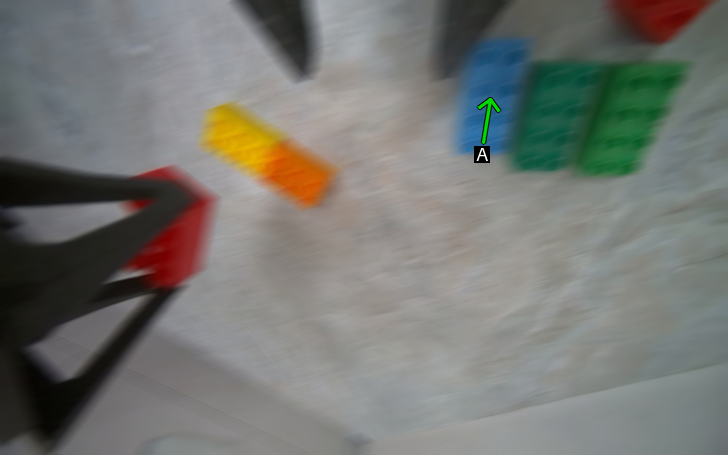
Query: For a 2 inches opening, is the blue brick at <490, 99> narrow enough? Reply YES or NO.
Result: YES
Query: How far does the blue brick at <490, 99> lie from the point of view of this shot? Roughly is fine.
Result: Around 6 inches.
